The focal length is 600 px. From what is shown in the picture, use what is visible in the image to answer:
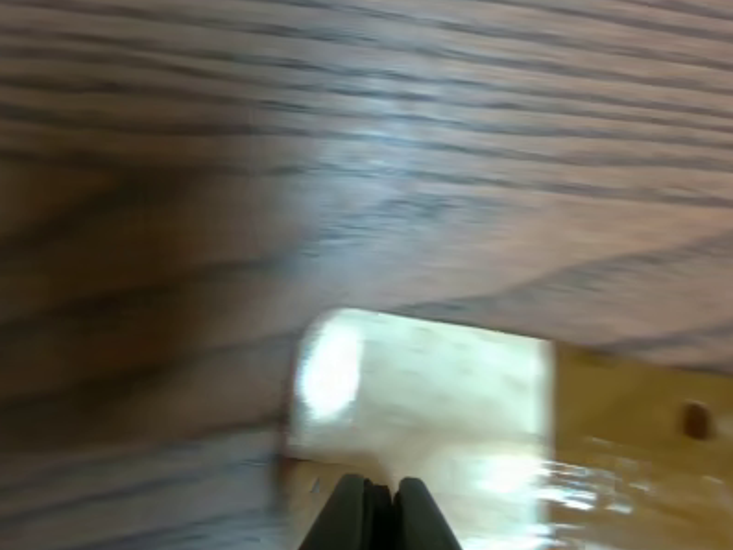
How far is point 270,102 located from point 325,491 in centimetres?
7.1

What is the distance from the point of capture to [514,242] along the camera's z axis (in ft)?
0.381

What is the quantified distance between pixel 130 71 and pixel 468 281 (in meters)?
0.069

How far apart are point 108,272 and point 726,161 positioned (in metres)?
0.123

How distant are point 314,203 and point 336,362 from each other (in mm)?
29

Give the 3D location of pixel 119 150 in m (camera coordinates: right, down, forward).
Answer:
(-0.041, -0.021, 0.100)

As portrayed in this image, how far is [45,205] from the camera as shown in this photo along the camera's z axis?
9.9cm

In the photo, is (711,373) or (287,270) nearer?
(287,270)

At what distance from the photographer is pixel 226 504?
111 millimetres

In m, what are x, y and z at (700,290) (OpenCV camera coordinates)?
(0.072, 0.003, 0.126)

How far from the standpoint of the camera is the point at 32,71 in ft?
0.317

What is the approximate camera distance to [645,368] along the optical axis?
0.398ft

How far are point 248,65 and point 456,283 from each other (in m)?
0.054

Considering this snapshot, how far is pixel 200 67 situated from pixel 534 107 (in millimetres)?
61

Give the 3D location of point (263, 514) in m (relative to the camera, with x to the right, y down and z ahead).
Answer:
(-0.020, 0.046, 0.113)

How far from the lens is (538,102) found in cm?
11.4

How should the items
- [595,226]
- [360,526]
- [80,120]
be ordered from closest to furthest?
1. [360,526]
2. [80,120]
3. [595,226]

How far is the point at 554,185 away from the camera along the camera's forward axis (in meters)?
0.116

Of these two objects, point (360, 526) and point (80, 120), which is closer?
point (360, 526)

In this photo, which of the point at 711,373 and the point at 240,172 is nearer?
the point at 240,172

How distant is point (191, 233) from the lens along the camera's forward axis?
0.104m

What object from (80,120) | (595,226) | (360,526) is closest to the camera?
(360,526)

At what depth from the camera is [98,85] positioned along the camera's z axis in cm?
9.9
